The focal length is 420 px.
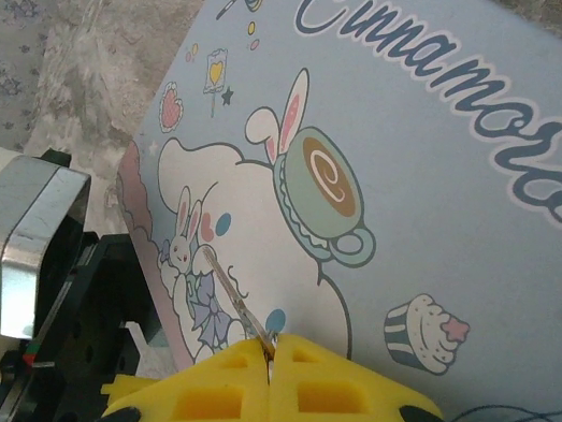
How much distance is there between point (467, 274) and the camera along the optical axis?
8.1 centimetres

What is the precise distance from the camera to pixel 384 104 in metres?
0.099

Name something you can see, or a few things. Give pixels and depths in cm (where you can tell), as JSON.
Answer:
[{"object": "pastel cartoon-printed box", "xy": [435, 191], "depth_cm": 8.8}, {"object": "thin key", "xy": [236, 304]}]

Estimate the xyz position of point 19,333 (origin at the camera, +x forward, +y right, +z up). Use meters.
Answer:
(0.112, -0.071, -0.034)

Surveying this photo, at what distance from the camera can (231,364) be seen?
8.1 cm

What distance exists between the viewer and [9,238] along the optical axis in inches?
4.25

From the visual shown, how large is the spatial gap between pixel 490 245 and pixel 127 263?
5.37 inches

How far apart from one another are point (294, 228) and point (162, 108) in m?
0.095

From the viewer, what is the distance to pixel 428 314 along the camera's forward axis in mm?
85

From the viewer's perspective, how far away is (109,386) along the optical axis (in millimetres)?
158

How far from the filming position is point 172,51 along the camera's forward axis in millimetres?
307

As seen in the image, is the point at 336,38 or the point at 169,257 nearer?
the point at 336,38

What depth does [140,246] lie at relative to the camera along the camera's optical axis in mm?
165

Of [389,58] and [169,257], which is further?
[169,257]

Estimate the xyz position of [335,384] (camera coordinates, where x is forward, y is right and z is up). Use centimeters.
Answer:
(7.3, 0.9, -3.0)

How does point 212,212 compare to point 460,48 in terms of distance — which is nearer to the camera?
point 460,48

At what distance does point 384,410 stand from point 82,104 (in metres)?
0.447

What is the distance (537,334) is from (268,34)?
11.0cm
